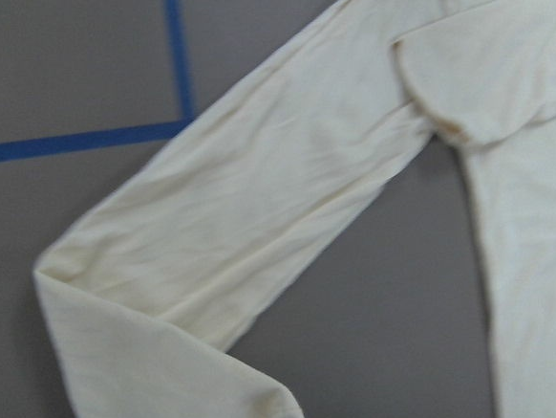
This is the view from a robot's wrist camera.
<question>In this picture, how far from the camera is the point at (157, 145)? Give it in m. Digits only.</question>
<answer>0.267</answer>
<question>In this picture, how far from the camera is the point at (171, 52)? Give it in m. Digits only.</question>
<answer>0.276</answer>
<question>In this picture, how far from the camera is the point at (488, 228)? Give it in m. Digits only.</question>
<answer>0.353</answer>
